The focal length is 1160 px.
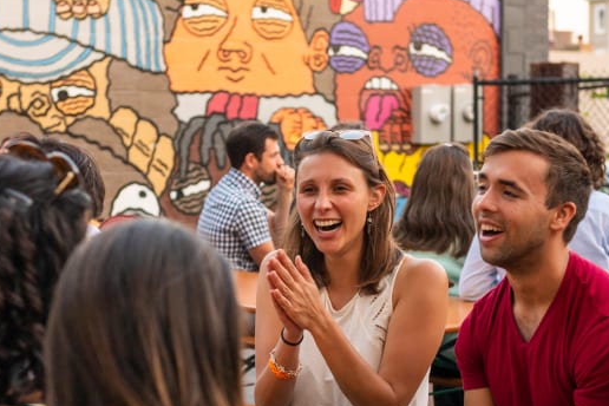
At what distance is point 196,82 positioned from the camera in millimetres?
9334

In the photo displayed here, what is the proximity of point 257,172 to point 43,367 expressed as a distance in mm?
6054

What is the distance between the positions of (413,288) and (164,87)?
6.10m

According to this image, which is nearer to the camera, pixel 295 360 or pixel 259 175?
pixel 295 360

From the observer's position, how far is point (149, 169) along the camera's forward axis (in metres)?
9.10

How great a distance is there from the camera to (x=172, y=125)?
30.2 feet

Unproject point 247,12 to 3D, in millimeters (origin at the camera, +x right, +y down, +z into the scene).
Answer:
(-475, -1567, 9661)

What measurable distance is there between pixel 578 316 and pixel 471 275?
212 centimetres

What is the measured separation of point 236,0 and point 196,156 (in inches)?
52.6

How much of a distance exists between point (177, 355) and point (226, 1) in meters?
8.35

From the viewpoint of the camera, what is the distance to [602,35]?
2616 inches

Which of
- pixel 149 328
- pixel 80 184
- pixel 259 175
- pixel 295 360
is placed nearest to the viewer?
pixel 149 328

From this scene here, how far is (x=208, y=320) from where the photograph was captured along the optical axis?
1.43 meters

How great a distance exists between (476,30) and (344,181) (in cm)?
813

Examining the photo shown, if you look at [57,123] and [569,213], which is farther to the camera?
[57,123]

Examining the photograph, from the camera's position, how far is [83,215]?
5.89 ft

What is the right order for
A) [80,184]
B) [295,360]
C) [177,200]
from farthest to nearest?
[177,200], [295,360], [80,184]

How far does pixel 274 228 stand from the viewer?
320 inches

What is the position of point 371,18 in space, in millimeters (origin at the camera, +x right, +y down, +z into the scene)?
(592, -1644, 10505)

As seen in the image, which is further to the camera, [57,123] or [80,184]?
[57,123]

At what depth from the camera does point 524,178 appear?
10.6ft

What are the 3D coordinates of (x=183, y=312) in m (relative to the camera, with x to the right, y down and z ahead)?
(-0.15, 0.13, 1.41)

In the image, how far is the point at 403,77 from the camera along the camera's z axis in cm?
1077
